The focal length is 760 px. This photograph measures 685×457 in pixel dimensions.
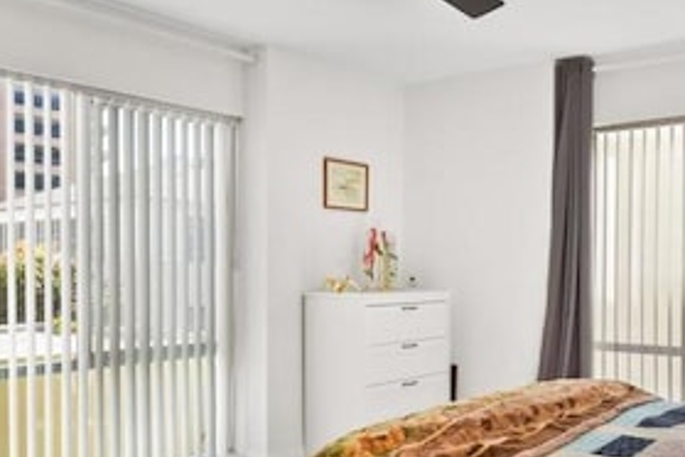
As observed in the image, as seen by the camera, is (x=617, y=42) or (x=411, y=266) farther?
(x=411, y=266)

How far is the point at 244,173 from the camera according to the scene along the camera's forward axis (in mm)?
4851

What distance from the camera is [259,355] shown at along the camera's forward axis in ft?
15.4

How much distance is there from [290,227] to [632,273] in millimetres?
2162

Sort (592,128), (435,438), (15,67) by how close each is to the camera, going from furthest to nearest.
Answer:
1. (592,128)
2. (15,67)
3. (435,438)

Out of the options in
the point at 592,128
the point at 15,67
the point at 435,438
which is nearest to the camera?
the point at 435,438

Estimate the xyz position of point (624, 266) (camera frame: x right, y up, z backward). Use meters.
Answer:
(1.80, -0.24, -4.63)

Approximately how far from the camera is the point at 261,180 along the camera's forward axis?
4.75m

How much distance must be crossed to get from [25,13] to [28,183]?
2.64 ft

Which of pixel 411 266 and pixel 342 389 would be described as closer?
pixel 342 389

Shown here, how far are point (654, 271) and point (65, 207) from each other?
3343 mm

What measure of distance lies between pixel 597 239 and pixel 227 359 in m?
2.46

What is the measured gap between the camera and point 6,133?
389 cm

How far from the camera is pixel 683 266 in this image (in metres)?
4.37

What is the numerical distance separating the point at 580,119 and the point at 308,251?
1915 millimetres

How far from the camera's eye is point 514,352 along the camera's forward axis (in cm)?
494

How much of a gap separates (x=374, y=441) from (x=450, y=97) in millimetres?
3551

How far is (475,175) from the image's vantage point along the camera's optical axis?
5.21 m

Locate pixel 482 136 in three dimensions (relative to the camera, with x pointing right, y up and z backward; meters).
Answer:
(0.98, 0.62, -5.19)

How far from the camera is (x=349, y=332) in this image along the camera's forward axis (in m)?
4.57

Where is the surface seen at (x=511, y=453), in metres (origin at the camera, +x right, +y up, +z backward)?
(0.51, -0.67, -2.18)

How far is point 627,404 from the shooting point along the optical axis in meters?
2.84

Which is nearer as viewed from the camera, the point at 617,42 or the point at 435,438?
the point at 435,438
